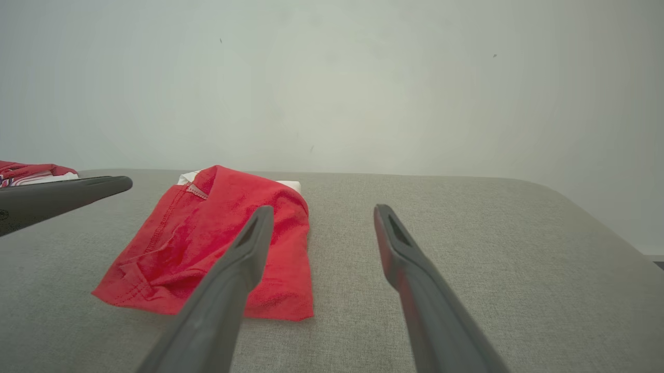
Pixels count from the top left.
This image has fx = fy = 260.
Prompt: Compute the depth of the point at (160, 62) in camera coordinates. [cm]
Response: 58.6 cm

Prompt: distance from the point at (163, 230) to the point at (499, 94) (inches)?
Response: 25.0 in

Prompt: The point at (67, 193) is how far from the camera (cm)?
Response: 15.5 cm

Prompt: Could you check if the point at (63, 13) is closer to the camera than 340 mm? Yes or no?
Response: No

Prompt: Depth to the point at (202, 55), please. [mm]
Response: 566 mm

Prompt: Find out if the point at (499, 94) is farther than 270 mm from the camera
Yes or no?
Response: Yes

